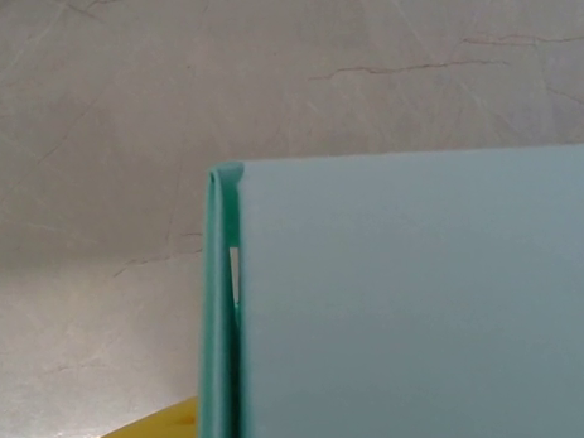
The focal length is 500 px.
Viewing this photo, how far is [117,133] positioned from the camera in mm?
120

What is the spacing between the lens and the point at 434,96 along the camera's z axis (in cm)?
16.0

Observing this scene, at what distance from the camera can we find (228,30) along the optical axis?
128mm

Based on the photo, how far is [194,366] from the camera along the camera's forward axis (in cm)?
13.8

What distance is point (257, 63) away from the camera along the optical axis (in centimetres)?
13.3

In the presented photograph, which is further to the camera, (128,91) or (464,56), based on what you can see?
(464,56)

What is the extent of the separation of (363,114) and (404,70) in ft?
0.062

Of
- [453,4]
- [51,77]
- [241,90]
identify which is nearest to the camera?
[51,77]

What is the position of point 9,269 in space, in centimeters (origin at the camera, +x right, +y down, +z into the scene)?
(-6.8, 1.2, 11.3)

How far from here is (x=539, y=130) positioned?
18.1 cm

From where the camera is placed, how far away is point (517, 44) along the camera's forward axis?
0.562ft

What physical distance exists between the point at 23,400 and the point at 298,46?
118 millimetres

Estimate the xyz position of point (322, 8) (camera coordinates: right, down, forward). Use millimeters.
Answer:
(8, -58, 139)

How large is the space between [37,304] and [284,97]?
0.277 ft

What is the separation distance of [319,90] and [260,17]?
0.026 m

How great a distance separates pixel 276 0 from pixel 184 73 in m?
0.032

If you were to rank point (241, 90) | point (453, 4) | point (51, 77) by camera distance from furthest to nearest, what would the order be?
point (453, 4) → point (241, 90) → point (51, 77)

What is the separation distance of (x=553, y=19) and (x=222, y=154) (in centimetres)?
12.4

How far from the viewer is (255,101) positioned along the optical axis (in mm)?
134

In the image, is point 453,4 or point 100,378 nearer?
point 100,378

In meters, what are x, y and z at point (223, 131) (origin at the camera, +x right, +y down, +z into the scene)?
(-0.018, -0.023, 0.132)

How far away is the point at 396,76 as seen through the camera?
6.01 inches

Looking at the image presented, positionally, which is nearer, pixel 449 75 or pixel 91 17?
pixel 91 17
